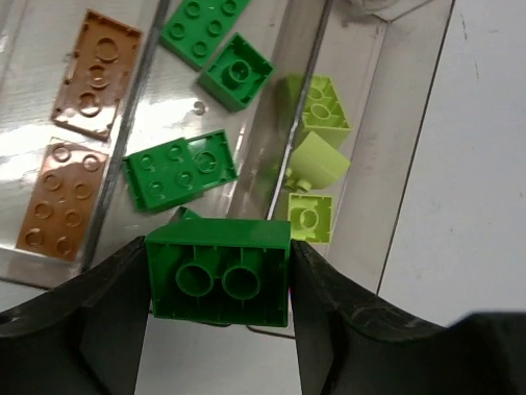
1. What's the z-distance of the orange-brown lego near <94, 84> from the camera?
224 millimetres.
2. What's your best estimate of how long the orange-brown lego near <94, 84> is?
65 millimetres.
